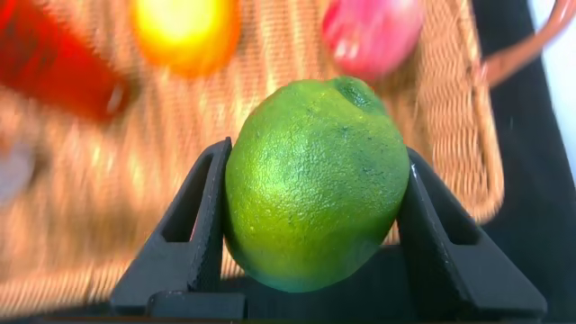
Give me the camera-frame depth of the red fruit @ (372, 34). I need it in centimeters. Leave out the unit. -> 20.5
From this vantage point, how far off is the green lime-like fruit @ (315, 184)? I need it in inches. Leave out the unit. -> 3.3
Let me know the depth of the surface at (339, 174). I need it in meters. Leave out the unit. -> 0.085
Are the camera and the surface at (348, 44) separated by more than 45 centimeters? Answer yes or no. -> no
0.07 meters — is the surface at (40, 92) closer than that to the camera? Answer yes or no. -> no
